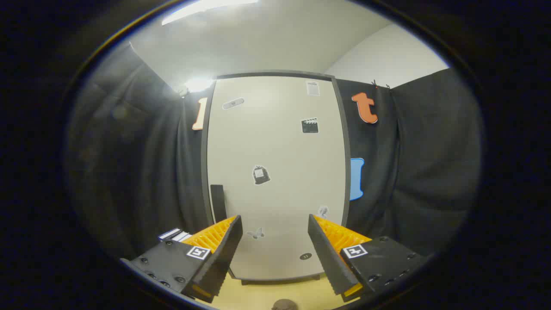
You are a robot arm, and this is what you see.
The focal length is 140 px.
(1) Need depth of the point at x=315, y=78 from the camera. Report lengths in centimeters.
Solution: approximately 34.1 cm
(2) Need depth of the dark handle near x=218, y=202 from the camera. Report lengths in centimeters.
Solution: approximately 28.3 cm
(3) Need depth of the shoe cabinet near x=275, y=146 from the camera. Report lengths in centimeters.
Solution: approximately 32.5 cm
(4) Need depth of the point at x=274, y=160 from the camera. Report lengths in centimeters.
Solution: approximately 32.4 cm
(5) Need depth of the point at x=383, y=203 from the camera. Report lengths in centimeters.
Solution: approximately 71.3 cm
